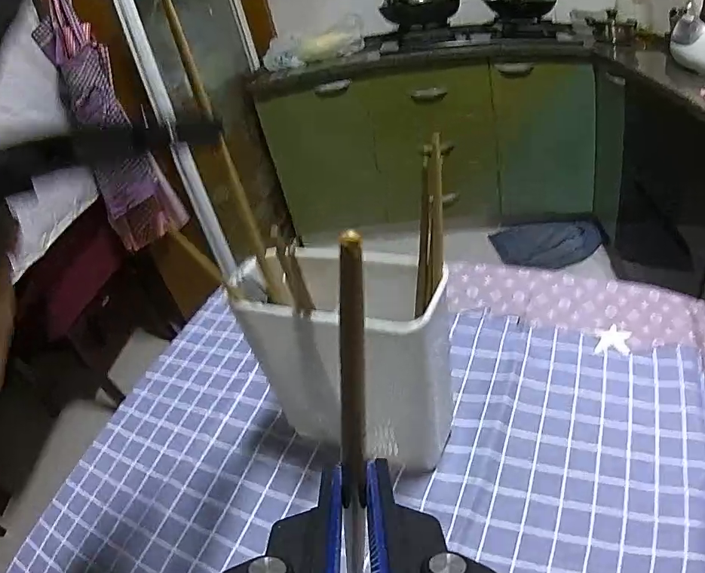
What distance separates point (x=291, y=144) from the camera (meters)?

1.793 meters.

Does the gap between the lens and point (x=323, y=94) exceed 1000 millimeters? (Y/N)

Y.

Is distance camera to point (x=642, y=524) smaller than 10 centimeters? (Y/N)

N.

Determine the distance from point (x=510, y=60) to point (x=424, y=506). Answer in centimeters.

159.7 centimeters.

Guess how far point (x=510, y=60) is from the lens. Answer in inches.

57.6 inches.

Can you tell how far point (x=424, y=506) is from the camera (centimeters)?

31.7 centimeters.

